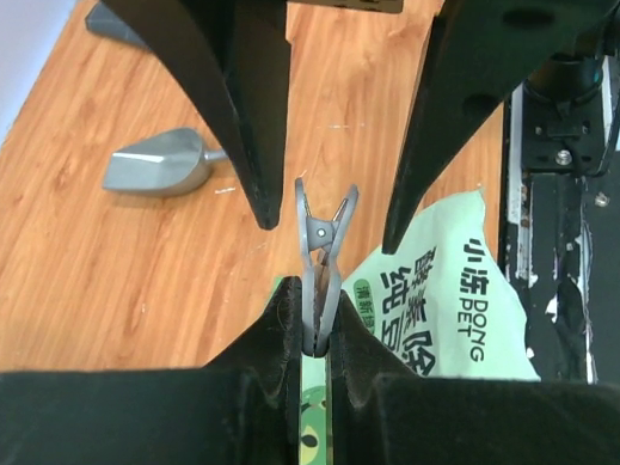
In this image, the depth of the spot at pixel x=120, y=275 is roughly 21 inches.
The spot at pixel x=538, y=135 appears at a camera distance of 17 inches.
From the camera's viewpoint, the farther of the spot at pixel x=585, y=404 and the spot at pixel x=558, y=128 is the spot at pixel x=558, y=128.
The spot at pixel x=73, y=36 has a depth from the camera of 31 inches.
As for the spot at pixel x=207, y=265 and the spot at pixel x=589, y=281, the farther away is the spot at pixel x=207, y=265.
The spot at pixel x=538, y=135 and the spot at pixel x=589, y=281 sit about 6 inches from each other.
